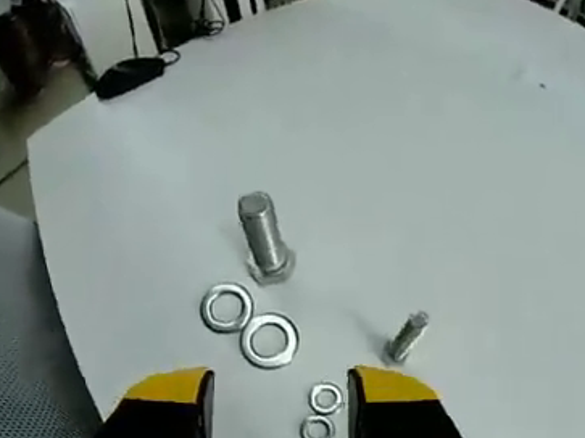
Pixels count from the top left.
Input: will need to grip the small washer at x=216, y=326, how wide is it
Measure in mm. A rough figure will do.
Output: 35
